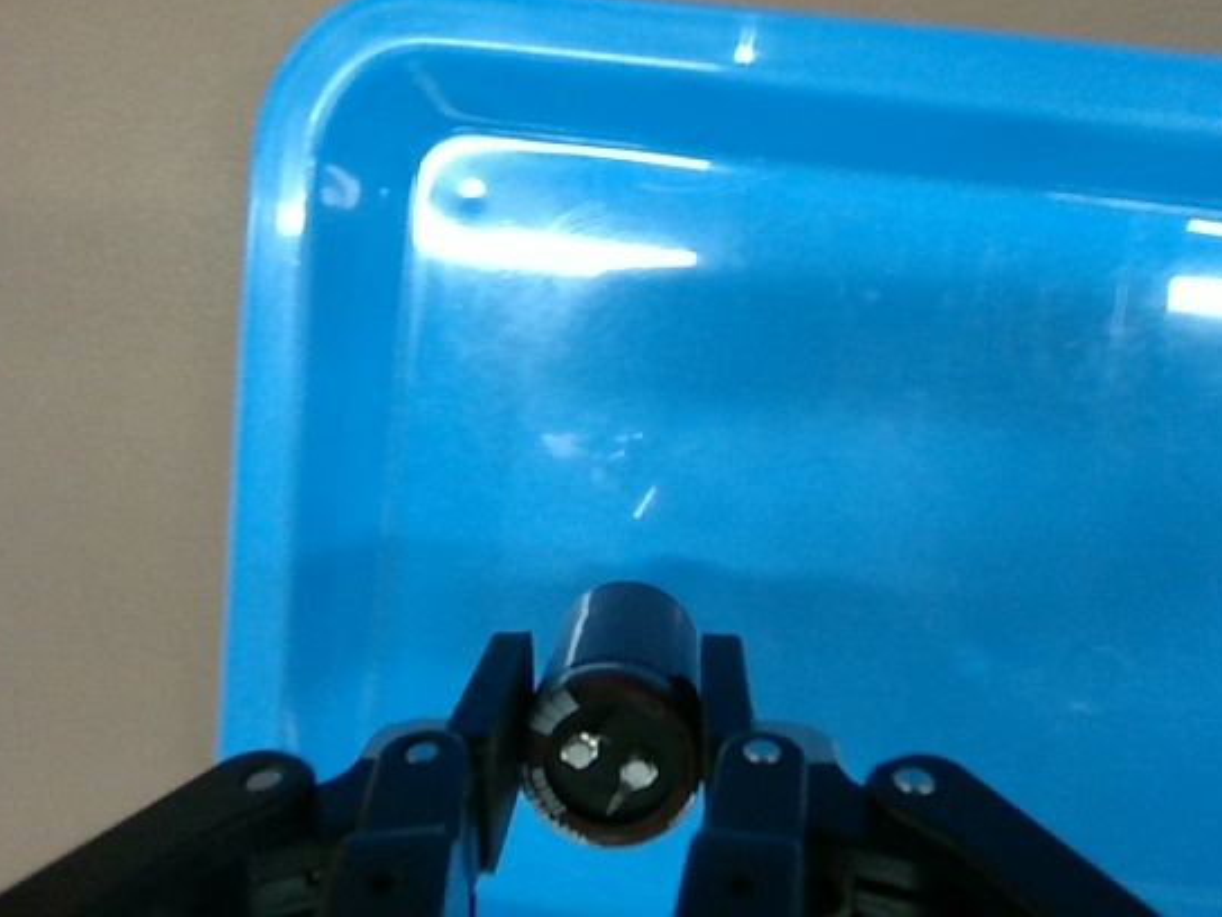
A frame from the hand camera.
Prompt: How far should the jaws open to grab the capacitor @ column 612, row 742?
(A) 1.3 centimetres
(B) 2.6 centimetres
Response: B

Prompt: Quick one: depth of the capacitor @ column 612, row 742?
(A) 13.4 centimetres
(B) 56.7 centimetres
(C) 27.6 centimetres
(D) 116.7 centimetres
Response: A

